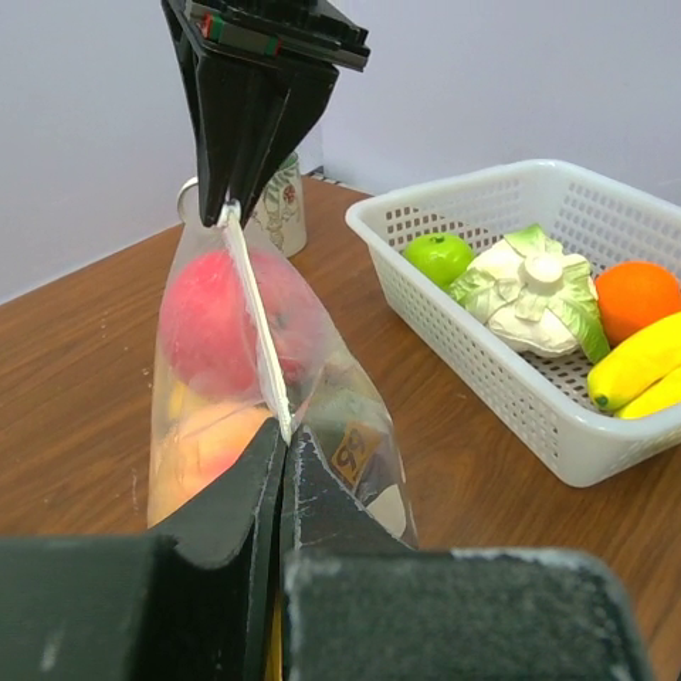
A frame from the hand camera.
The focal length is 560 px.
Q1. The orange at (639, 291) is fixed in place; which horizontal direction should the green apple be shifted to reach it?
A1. right

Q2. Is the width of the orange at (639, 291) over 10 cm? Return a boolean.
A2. False

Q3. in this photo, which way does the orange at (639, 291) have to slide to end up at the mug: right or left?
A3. left

